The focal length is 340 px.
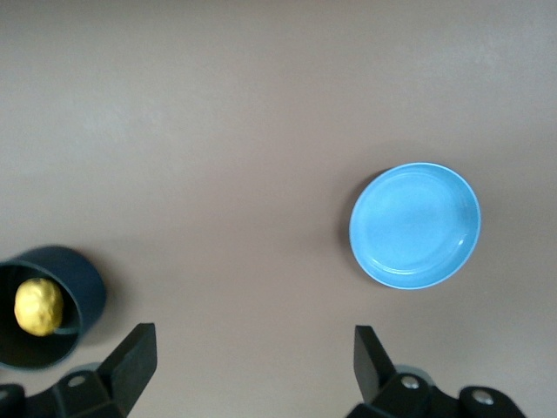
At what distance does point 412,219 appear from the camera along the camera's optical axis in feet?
1.70

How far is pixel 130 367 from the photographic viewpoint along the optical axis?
0.406ft

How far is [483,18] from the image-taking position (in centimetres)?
46.4

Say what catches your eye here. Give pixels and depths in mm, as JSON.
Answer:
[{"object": "potato", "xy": [39, 306], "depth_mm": 491}]

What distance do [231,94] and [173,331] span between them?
1.296ft

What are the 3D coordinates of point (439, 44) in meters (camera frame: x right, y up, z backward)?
(0.223, 0.234, -0.471)

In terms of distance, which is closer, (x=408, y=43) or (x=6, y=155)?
(x=408, y=43)

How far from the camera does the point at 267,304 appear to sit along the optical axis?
1.823 feet

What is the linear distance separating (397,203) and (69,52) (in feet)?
1.72

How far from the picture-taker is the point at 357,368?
142 millimetres

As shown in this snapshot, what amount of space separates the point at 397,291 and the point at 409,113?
0.28 metres

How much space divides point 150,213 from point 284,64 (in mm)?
299

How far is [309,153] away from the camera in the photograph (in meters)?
0.50

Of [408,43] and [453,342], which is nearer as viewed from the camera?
[408,43]

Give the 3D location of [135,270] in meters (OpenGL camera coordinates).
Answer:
(-0.235, -0.097, -0.542)

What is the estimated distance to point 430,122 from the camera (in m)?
0.49

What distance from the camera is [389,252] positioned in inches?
20.89

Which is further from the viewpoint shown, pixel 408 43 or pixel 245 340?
pixel 245 340
